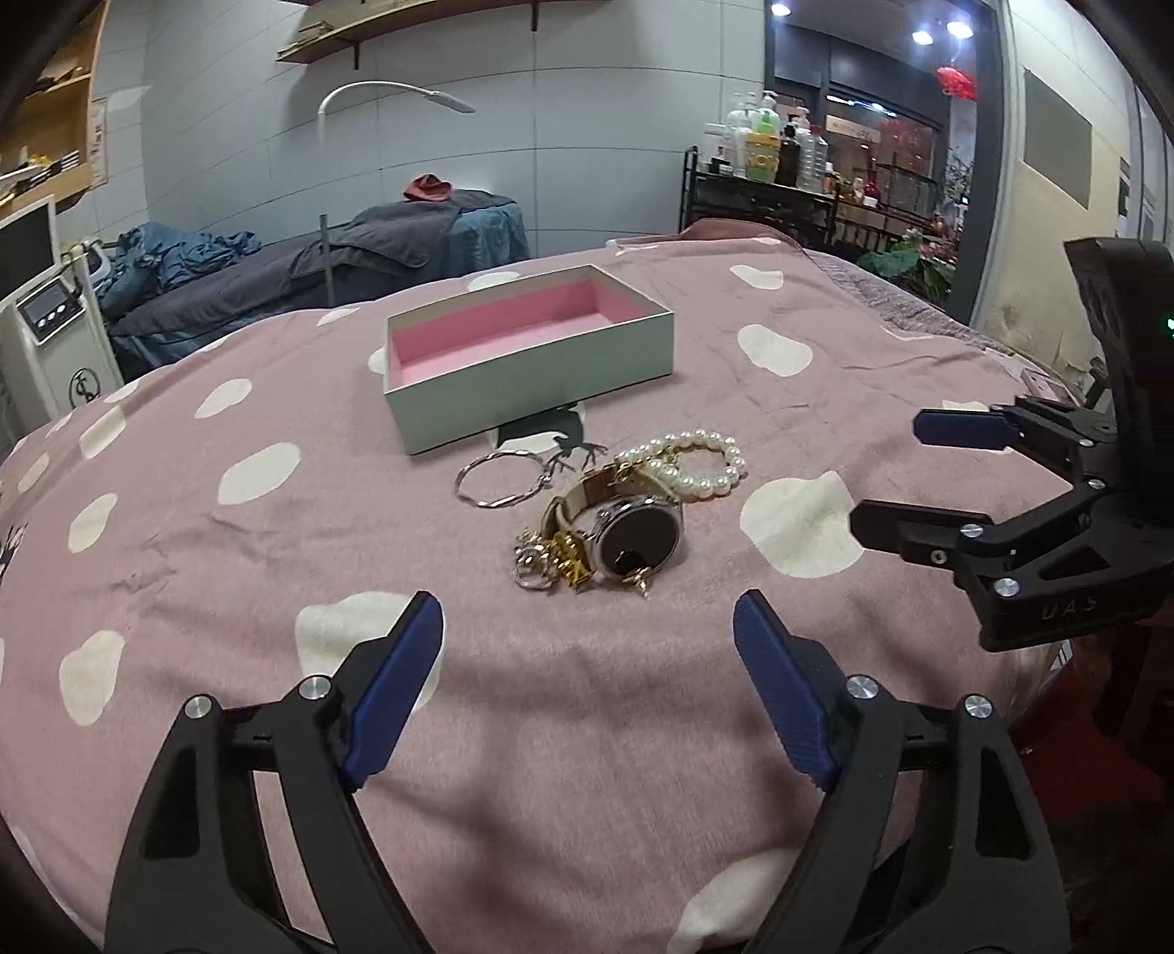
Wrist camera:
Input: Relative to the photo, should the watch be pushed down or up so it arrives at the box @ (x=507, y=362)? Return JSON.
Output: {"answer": "up"}
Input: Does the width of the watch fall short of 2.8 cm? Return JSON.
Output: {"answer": false}
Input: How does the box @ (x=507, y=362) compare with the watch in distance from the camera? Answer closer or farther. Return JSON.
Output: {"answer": "farther"}
